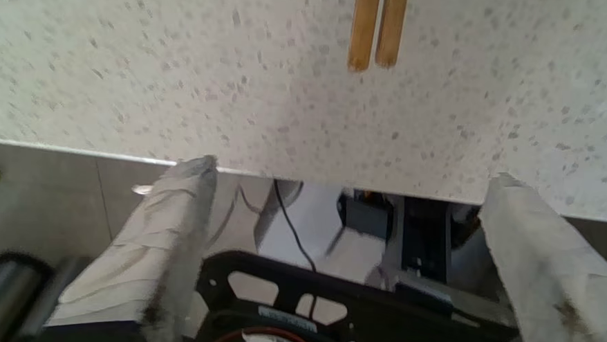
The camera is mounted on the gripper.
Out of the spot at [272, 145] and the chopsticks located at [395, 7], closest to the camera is the chopsticks located at [395, 7].
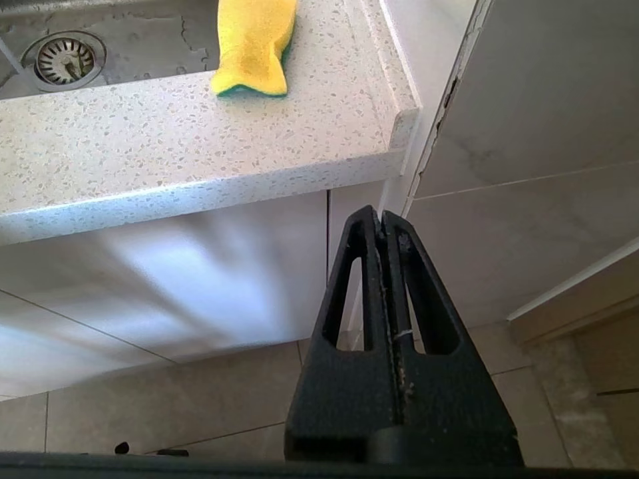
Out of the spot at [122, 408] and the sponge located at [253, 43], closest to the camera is the sponge located at [253, 43].
